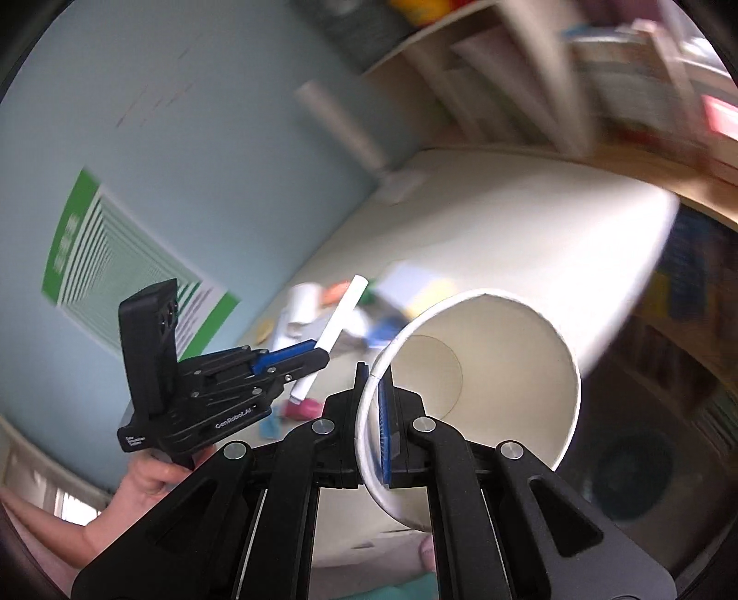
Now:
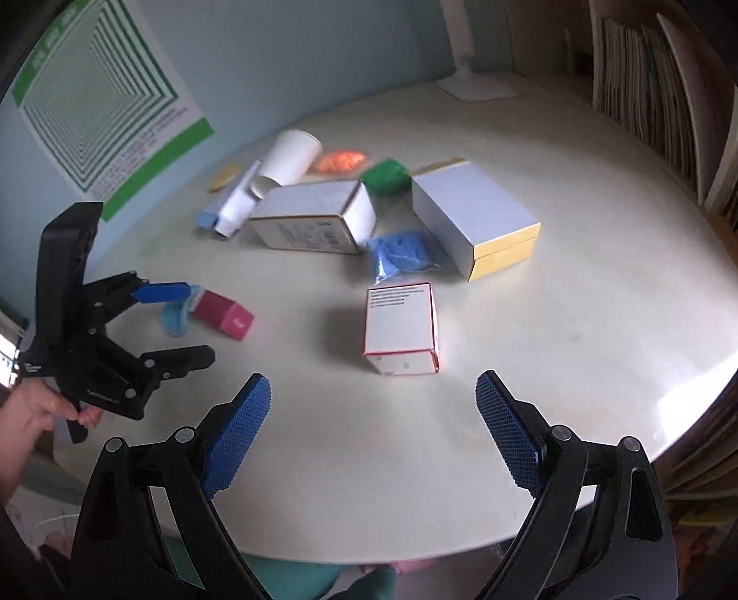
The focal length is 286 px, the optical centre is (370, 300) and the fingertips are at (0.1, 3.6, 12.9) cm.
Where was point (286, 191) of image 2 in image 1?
[312, 325]
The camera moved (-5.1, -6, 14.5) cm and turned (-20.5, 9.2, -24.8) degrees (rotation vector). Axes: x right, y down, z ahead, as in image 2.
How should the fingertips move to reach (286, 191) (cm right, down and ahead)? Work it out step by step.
Match in image 1: (312, 325)
Lens distortion: too large to triangulate
Estimated depth ≈ 25.3 cm
Right of the camera ≈ -8.2 cm
Down from the camera ≈ -10.6 cm
Offset = (right, down, depth) − fingertips = (-8.2, -10.6, 25.3) − (0.1, 3.6, 12.9) = (-8.3, -14.2, 12.4) cm
Would closing now pinch that exact spot? no
